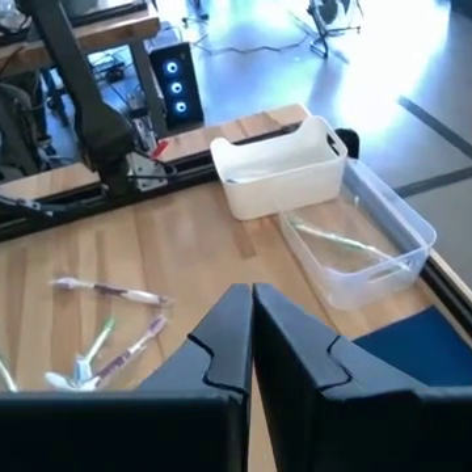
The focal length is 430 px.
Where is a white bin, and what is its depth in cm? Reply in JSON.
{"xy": [296, 155], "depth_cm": 73.8}
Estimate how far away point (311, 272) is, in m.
0.58
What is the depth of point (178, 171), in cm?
78.7
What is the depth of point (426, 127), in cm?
220.5
